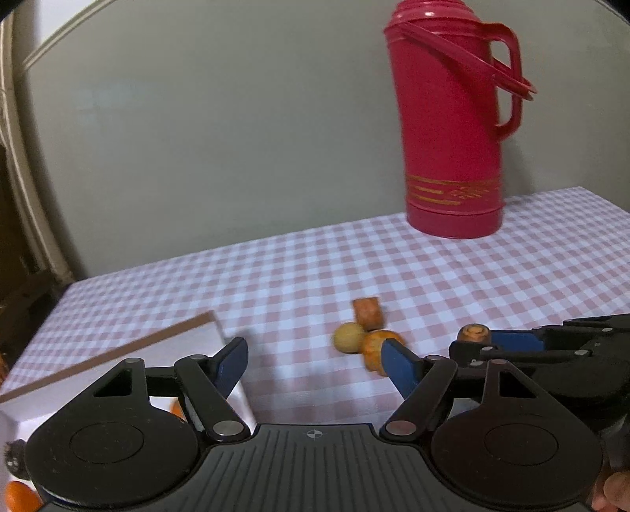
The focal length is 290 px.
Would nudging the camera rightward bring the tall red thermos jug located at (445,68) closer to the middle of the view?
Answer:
yes
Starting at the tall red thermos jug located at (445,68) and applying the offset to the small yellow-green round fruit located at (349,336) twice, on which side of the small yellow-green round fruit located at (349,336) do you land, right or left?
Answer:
left
